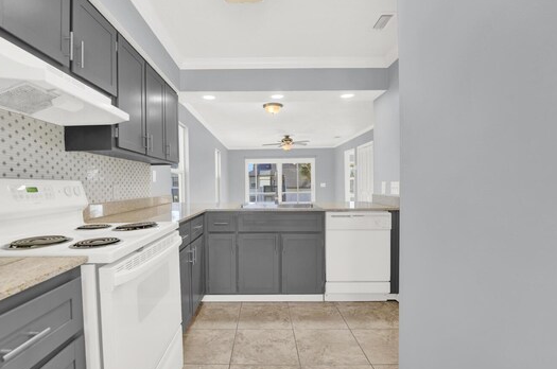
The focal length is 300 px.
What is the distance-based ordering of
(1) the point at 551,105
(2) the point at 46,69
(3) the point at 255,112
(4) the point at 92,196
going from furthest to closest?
(3) the point at 255,112 → (4) the point at 92,196 → (2) the point at 46,69 → (1) the point at 551,105

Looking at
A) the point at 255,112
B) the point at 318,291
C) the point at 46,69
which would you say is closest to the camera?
the point at 46,69

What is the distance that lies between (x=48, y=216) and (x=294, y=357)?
1.72 meters

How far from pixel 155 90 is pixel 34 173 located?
122 cm

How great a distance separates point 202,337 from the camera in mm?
2269

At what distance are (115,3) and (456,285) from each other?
88.1 inches

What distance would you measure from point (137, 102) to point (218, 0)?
94 cm

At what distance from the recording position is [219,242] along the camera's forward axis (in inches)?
115

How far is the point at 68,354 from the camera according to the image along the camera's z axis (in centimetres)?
90

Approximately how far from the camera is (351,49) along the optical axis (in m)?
3.05

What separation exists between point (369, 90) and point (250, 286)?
95.5 inches

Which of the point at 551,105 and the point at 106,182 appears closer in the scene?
the point at 551,105

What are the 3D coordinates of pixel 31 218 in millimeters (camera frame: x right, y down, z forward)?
(-1170, 163, 1364)

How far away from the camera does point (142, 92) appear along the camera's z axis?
2.22 metres

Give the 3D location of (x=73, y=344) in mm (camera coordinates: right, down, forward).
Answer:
(-653, 508, 926)

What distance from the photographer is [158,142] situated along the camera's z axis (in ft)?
8.21

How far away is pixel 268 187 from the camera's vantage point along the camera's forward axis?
33.6 feet

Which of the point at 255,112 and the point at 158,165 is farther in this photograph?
the point at 255,112

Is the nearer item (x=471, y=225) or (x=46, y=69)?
(x=471, y=225)

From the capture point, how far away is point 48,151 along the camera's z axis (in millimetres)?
1636

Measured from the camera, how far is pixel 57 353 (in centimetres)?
86

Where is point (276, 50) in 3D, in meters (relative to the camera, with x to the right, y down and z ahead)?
(-0.03, -1.34, 3.01)

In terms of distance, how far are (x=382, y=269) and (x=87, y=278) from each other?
8.79 feet
